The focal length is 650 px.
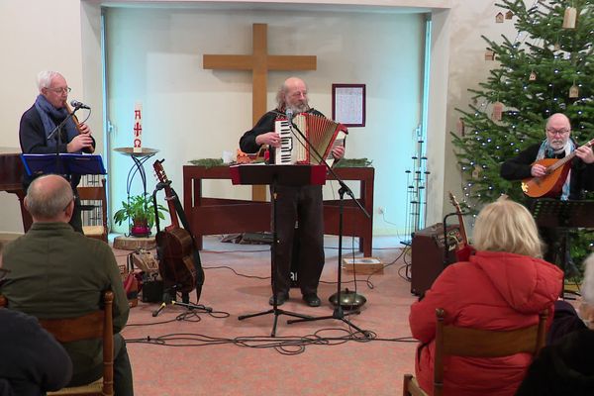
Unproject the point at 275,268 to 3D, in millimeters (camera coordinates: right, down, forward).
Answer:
(-142, 473, 4348)

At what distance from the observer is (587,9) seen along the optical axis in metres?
5.72

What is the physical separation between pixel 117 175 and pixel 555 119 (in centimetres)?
493

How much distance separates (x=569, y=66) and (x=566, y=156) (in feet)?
3.99

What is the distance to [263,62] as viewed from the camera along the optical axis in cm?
719

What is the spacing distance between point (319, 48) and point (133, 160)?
8.24ft

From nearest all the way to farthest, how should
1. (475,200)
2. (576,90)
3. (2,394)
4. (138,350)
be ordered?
1. (2,394)
2. (138,350)
3. (576,90)
4. (475,200)

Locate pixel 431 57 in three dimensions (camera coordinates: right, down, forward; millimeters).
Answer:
(1463, -1528, 7090)

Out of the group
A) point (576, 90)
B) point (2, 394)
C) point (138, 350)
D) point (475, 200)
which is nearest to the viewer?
point (2, 394)

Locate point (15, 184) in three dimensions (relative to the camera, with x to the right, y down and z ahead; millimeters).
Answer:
(-2287, -109, 5277)

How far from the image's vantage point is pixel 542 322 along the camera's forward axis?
216 centimetres

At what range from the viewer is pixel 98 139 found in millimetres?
6973

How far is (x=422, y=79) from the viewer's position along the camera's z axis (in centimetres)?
763

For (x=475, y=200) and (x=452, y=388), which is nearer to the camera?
(x=452, y=388)

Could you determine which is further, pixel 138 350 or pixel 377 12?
pixel 377 12

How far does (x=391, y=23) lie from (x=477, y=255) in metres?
5.74

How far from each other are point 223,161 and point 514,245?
4.61m

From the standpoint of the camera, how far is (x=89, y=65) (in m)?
6.79

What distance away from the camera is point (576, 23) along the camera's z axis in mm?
5516

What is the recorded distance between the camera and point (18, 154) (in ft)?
17.4

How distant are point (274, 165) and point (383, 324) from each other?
4.51 feet

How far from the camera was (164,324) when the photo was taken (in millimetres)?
4316

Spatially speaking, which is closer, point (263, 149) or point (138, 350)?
point (138, 350)
